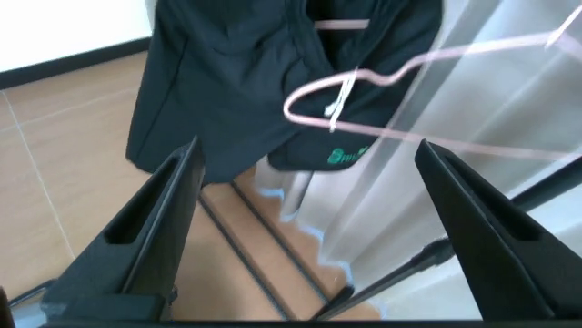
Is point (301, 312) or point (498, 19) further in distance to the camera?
point (301, 312)

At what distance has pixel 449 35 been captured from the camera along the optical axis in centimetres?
47.6

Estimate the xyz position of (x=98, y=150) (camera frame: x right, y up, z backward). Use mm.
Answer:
(-886, 69, -1370)

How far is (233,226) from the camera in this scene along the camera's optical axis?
4.237 feet

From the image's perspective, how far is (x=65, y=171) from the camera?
50.38 inches

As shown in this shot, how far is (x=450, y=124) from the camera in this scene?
21.91 inches

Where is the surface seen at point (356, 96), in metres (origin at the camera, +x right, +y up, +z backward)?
(0.125, 0.126, -0.533)

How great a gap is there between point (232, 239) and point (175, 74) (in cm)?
88.9

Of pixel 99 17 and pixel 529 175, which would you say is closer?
pixel 529 175

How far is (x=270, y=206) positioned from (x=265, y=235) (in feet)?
0.49

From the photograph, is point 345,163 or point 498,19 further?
point 345,163

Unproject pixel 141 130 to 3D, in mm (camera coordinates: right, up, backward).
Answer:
(-306, 73, -614)

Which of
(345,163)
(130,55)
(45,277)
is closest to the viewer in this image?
(345,163)

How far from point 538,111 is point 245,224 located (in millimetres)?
1097

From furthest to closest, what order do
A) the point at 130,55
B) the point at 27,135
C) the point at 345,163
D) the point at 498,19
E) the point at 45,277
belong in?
the point at 130,55 → the point at 27,135 → the point at 45,277 → the point at 345,163 → the point at 498,19

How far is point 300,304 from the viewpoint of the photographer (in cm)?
115.6

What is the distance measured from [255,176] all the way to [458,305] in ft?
3.08

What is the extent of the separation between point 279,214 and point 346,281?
410 millimetres

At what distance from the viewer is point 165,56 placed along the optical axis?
47.9cm

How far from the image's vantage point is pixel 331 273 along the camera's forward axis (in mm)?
1253

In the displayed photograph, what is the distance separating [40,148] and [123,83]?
0.53 m

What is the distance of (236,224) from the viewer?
4.266ft

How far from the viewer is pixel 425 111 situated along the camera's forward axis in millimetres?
563
